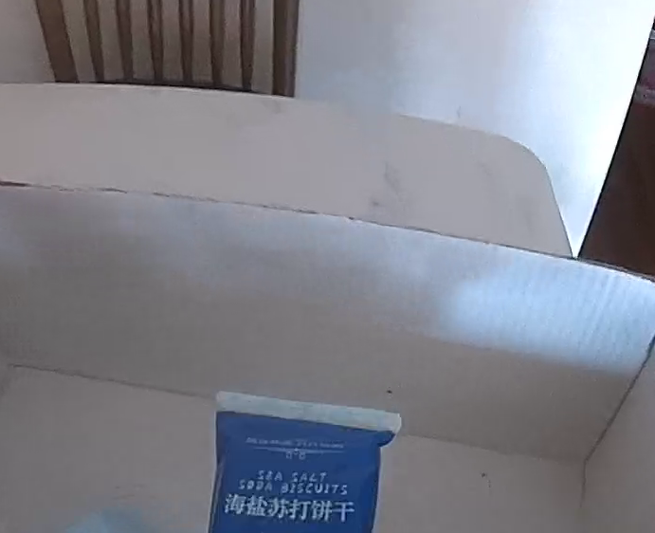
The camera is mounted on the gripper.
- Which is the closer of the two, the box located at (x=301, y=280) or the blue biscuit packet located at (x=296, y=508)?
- The blue biscuit packet
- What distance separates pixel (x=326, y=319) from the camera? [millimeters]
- 242 millimeters
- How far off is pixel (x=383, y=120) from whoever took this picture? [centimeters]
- 44.6 centimeters
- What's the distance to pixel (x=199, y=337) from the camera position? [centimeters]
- 25.9 centimeters
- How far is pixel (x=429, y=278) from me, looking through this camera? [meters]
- 0.222 meters
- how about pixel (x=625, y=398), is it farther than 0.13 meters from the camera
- Yes
